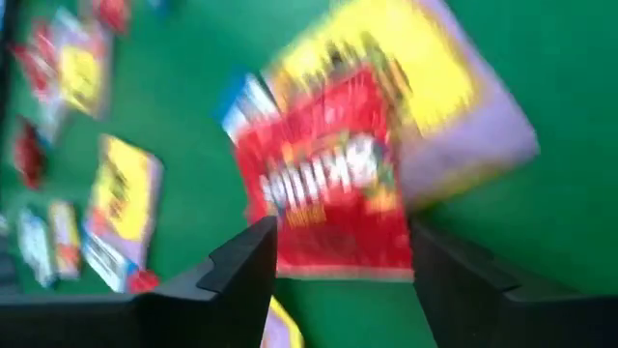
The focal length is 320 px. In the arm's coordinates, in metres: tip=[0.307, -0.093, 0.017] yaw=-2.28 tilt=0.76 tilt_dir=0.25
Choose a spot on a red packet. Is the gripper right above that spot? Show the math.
Red packet: pixel (324, 188)
Spot straight below the gripper: (355, 227)
Gap right in the picture ≈ -0.012 m
Gap up in the picture ≈ 0.014 m
Picture right, in the arm's axes = (cos(yaw), sin(yaw)) = (cos(-2.28), sin(-2.28)) = (-0.651, -0.759)
Picture up, in the arm's axes = (-sin(yaw), cos(yaw)) = (0.759, -0.651)
Move = gap right * picture right + gap up * picture up = -0.012 * (-0.651, -0.759) + 0.014 * (0.759, -0.651) = (0.018, 0.000) m
Goal = tip + move = (0.307, -0.093) + (0.018, 0.000) = (0.325, -0.093) m
Length of the move = sqrt(0.018^2 + 0.000^2) = 0.018 m
Lined up (within 0.02 m)? 0.018 < 0.02, so yes
